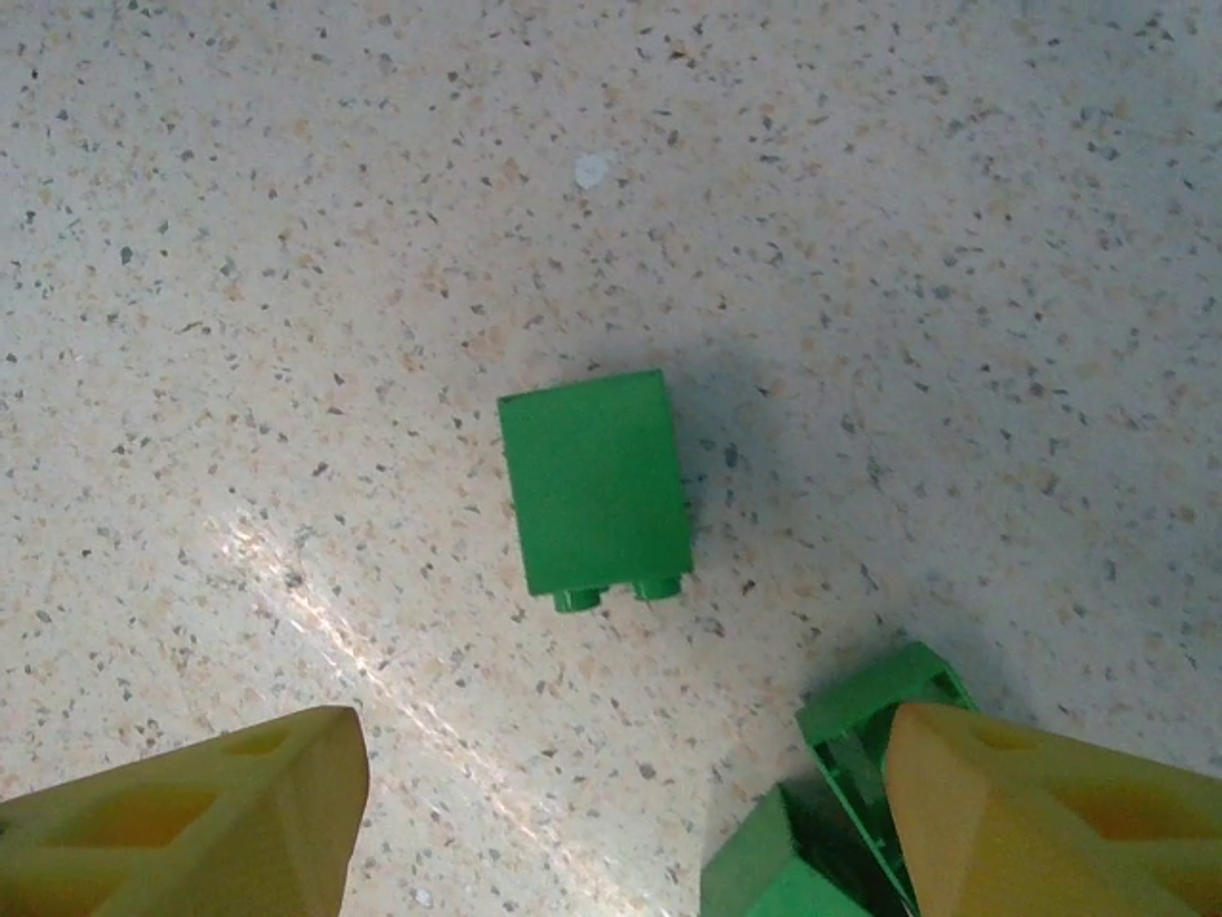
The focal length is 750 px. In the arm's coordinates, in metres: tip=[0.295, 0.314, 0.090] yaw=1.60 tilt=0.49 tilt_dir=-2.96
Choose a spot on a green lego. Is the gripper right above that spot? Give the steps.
Green lego: at (592, 457)
Where the gripper would land: (652, 628)
Offset right in the image ≈ -0.009 m
Offset up in the image ≈ 0.037 m
Image right, in the arm's axes = (cos(yaw), sin(yaw)) = (cos(1.60), sin(1.60)) = (-0.029, 1.000)
Image up, in the arm's axes = (-sin(yaw), cos(yaw)) = (-1.000, -0.029)
Move = offset right × image right + offset up × image up = -0.009 × (-0.029, 1.000) + 0.037 × (-1.000, -0.029) = (-0.037, -0.010) m
Goal = tip + move = (0.295, 0.314) + (-0.037, -0.010) = (0.258, 0.304) m
Length of the move = √((-0.037)² + (-0.010)²) = 0.038 m
Lined up (within 0.02 m)? 0.038 ≥ 0.02, so no
